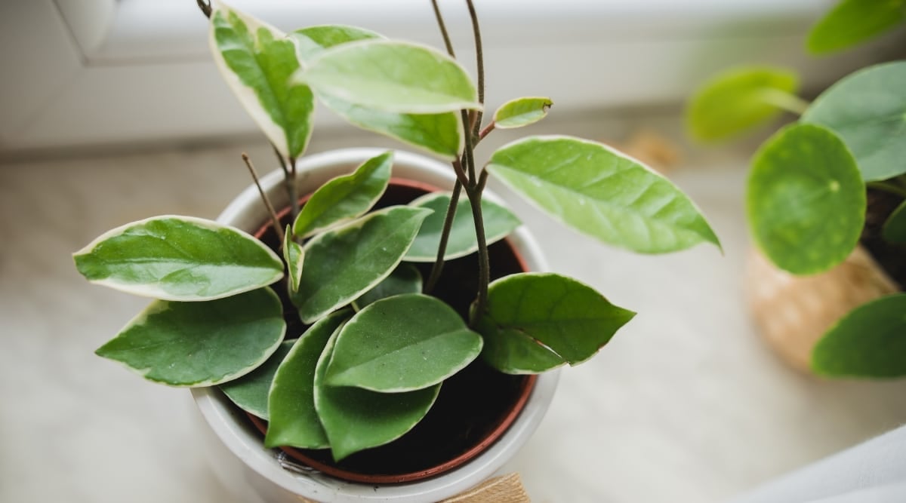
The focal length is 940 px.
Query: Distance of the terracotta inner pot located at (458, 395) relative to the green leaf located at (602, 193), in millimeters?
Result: 114 millimeters
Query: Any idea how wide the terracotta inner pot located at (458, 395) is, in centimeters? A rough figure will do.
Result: 11 centimeters
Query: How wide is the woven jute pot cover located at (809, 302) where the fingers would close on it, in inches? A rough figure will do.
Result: 3 inches
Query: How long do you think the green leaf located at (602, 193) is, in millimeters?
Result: 74 millimeters
